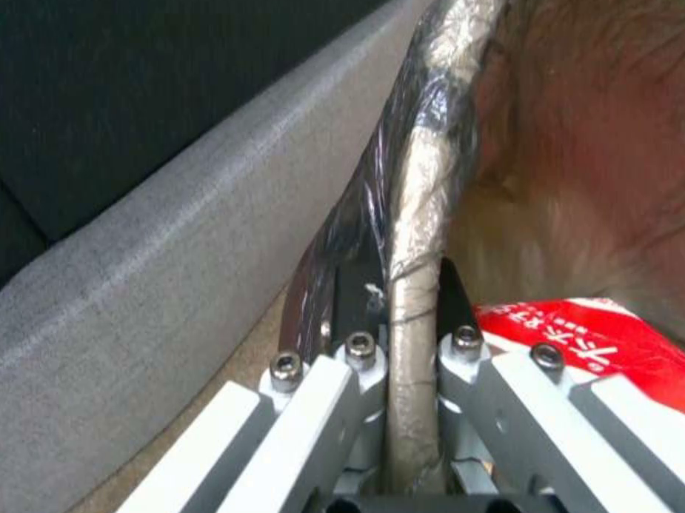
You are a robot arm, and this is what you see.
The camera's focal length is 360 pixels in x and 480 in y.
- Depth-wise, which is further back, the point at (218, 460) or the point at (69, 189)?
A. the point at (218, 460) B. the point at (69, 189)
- B
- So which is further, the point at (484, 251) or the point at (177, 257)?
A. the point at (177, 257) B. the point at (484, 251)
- A
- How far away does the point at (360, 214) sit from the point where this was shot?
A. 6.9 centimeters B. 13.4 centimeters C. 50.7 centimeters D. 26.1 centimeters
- B
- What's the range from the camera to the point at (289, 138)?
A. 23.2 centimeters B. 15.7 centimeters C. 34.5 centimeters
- C
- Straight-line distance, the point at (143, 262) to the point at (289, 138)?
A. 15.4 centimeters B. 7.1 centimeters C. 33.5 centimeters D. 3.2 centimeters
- A
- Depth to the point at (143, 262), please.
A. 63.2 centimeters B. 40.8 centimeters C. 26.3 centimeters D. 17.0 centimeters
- C
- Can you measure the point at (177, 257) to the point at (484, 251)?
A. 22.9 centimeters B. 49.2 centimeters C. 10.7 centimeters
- A
